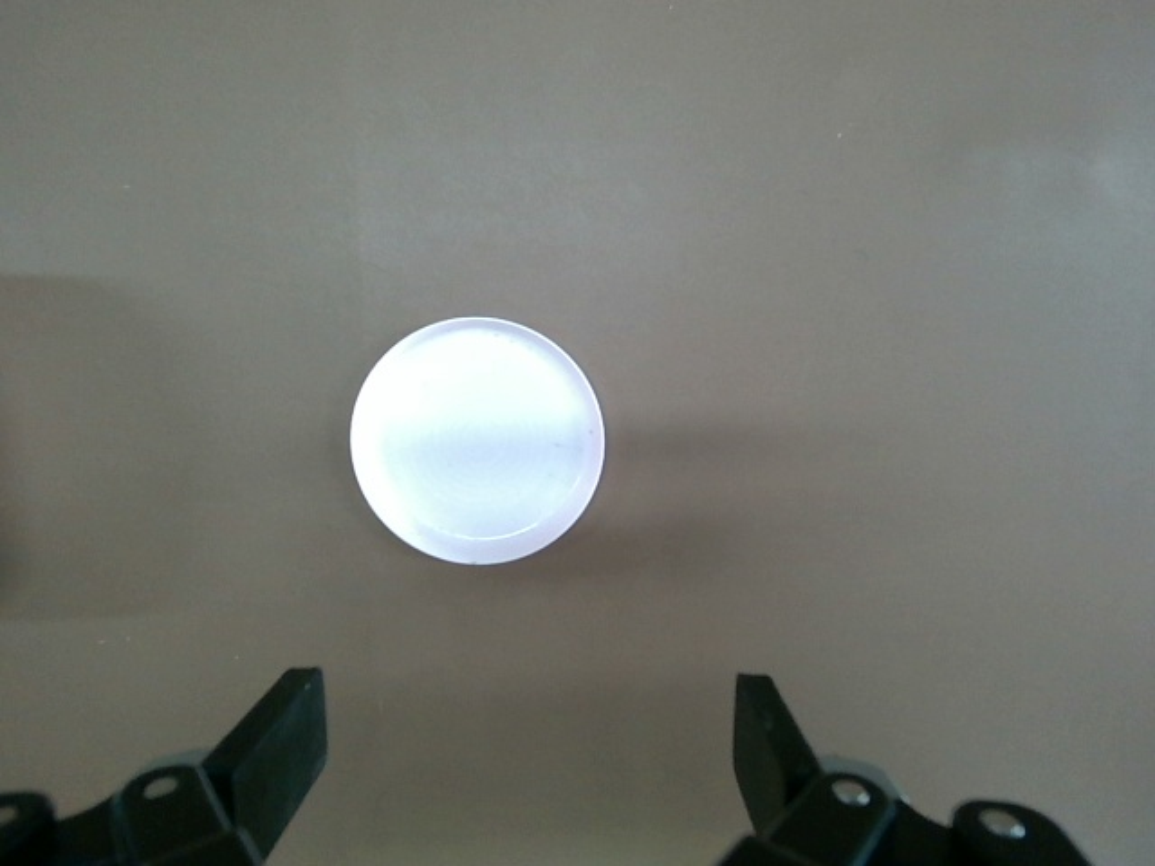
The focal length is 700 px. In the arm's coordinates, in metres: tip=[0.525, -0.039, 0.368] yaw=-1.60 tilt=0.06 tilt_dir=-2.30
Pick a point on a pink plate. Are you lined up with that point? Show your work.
Pink plate: pixel (479, 442)
Where the gripper would land: (540, 439)
Gap right in the image ≈ -0.046 m
Gap up in the image ≈ -0.001 m
Image right, in the arm's axes = (cos(yaw), sin(yaw)) = (cos(-1.60), sin(-1.60)) = (-0.029, -1.000)
Image up, in the arm's axes = (-sin(yaw), cos(yaw)) = (1.000, -0.029)
Move = gap right × image right + gap up × image up = -0.046 × (-0.029, -1.000) + (-0.001) × (1.000, -0.029) = (0.000, 0.046) m
Target = tip + move = (0.525, -0.039) + (0.000, 0.046) = (0.525, 0.007) m
Length of the move = √(0.000² + 0.046²) = 0.046 m
Lined up (within 0.02 m)? 0.046 ≥ 0.02, so no
